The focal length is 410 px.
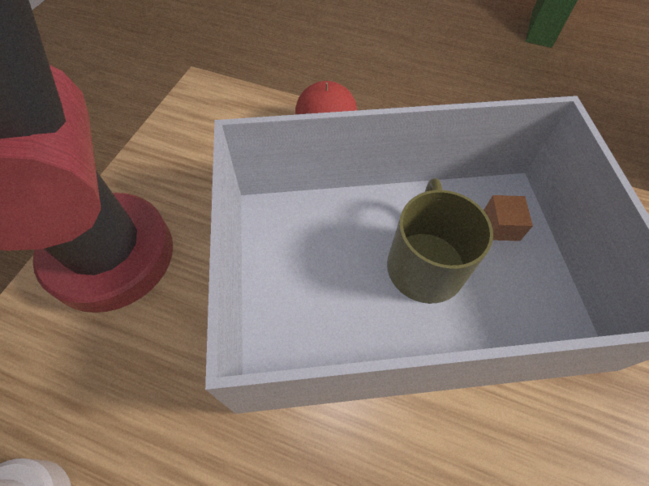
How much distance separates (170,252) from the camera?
46.2 cm

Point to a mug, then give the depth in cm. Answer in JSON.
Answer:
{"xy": [440, 240], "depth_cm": 47.7}

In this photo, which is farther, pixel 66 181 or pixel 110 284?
pixel 110 284

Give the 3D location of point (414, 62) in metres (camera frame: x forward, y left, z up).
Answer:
(1.881, -0.413, 0.824)

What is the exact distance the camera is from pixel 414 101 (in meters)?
1.753

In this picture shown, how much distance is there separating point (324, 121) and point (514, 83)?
1.731 meters

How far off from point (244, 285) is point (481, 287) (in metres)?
0.260

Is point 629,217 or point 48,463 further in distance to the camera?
point 629,217

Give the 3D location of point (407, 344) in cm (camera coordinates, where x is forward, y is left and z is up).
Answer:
(41.9, -8.5, -10.4)

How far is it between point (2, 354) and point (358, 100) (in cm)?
159.3

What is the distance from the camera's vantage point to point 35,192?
287 millimetres

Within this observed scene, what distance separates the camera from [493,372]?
344 mm

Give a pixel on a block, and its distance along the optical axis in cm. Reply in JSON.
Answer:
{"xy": [509, 217], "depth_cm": 45.9}

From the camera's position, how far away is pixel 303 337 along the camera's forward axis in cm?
42.2

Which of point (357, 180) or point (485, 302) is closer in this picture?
point (485, 302)

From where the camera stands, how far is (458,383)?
375mm

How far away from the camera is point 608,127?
1.691 m

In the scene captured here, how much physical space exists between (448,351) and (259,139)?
292mm

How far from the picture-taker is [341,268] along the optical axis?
0.462m
